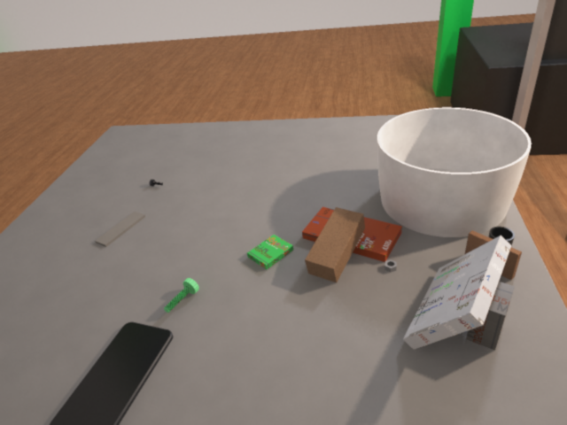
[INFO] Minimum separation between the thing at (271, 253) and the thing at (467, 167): 7 inches
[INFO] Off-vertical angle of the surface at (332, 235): 78 degrees
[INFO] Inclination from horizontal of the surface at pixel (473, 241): 89 degrees
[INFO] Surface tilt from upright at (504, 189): 4 degrees
